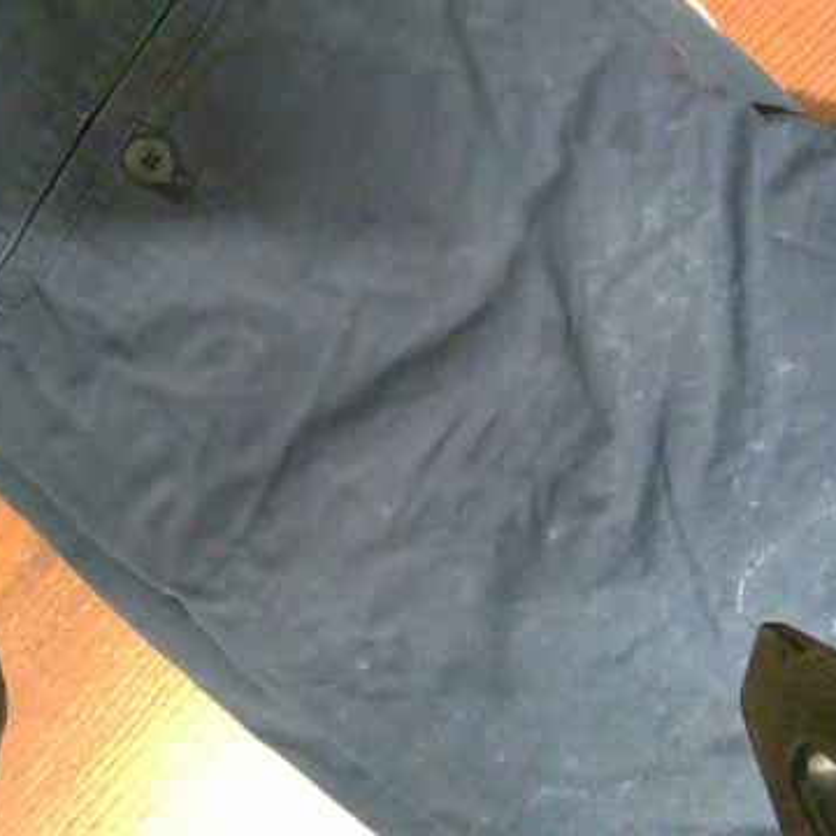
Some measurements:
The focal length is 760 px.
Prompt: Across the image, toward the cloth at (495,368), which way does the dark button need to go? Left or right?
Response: right

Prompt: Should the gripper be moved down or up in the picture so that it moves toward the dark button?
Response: up

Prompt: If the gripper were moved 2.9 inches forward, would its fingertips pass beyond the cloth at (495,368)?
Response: no

